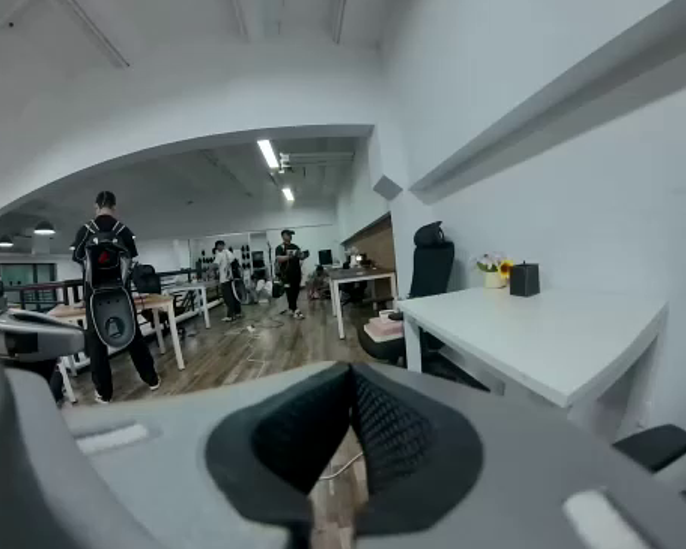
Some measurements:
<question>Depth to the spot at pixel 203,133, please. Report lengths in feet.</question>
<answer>5.3ft.</answer>
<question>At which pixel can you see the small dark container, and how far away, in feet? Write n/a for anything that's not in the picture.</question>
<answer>524,282, 2.4ft</answer>
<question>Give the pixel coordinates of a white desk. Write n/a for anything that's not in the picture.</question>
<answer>533,339</answer>
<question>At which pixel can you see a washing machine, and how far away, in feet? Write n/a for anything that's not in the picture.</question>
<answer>n/a</answer>
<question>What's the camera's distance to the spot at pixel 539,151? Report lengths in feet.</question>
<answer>2.2ft.</answer>
